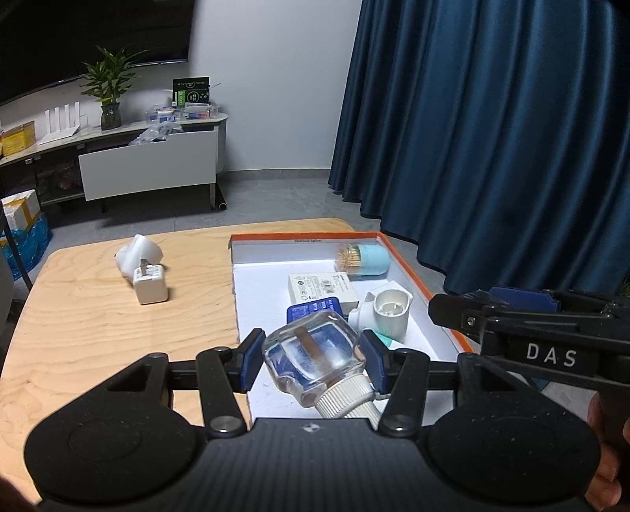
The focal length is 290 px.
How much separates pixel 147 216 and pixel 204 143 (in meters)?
0.452

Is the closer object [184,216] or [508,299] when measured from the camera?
[508,299]

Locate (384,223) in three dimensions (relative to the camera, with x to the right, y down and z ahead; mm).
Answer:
(320, -214, 1300)

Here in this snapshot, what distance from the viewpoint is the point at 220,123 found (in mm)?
1073

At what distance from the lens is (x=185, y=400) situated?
22.0cm

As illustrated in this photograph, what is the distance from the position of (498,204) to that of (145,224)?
1.358 meters

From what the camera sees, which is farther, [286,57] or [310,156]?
[310,156]

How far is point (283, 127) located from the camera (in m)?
1.499

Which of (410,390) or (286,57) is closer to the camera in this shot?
(410,390)

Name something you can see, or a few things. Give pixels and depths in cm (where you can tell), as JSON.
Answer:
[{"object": "orange-rimmed box", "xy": [440, 331]}, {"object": "wooden table", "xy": [78, 315], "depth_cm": 27.2}]

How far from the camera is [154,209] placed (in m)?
1.224

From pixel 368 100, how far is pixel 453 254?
0.823 meters

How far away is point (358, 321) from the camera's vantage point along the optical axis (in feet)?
1.016

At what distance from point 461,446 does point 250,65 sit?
1.622 meters

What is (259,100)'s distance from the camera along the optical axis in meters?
1.349

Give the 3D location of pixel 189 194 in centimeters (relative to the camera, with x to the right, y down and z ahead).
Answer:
(-63.4, -38.9, 138.2)

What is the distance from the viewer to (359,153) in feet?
4.535

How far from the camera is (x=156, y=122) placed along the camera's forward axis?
3.206 feet
